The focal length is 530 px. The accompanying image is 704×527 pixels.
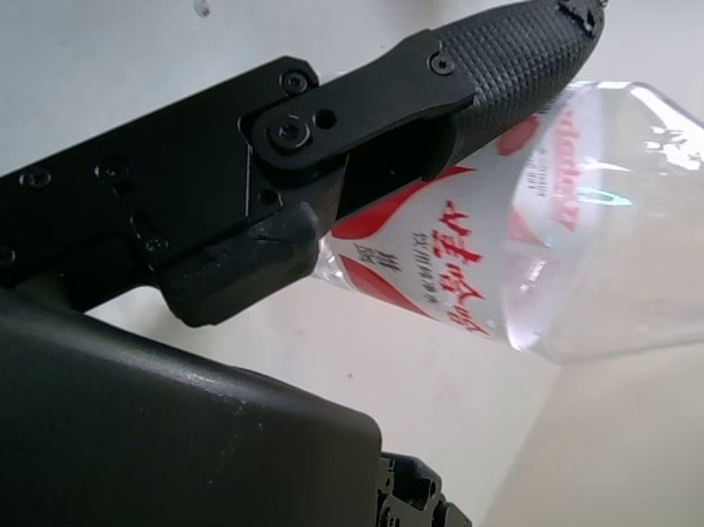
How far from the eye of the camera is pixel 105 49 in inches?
5.65

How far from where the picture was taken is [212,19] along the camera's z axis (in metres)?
0.165

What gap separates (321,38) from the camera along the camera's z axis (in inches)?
7.88

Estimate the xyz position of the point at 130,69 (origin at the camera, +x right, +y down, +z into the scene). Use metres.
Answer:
(-0.062, -0.054, 0.149)

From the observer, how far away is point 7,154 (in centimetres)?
13.1

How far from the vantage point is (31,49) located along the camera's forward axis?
0.131 meters

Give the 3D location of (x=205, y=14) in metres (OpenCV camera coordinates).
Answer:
(-0.045, -0.076, 0.163)

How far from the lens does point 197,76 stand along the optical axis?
0.165m

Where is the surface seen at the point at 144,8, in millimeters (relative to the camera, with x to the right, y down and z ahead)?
(-58, -71, 149)

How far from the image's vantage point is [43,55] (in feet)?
0.436

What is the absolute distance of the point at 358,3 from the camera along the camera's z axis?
0.211 metres

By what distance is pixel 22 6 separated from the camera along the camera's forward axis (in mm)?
127
